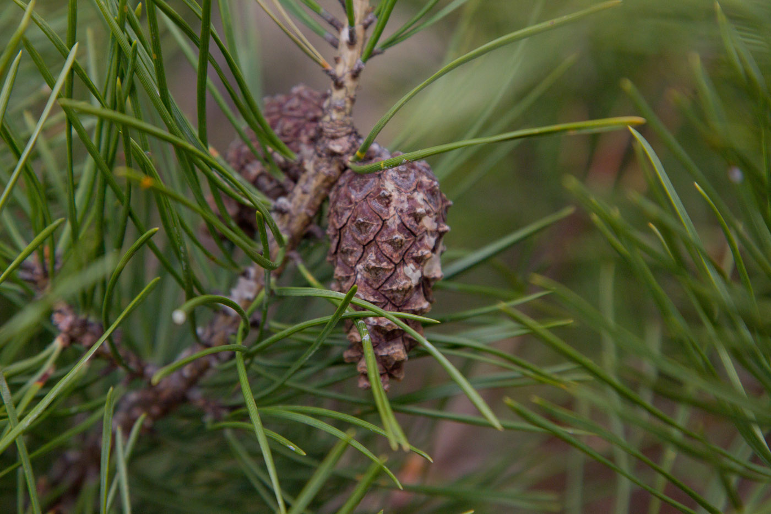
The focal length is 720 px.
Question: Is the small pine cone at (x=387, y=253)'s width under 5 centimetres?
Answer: Yes

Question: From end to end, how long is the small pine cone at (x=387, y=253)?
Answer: Looks like 1.7 inches.

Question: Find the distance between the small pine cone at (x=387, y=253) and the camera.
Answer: Approximately 5.2 inches.

